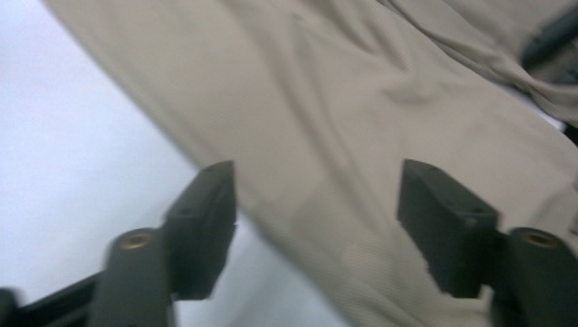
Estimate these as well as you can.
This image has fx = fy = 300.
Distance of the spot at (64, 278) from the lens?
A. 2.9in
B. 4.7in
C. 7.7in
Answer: B
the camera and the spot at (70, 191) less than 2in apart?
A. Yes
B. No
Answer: B
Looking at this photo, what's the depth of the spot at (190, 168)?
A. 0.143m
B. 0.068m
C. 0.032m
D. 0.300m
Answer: A
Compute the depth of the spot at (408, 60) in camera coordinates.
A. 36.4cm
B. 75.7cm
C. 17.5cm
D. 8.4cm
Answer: C
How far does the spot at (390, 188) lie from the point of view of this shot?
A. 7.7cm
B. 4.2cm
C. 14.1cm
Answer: C
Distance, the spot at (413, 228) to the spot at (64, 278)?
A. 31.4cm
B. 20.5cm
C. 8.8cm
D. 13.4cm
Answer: D
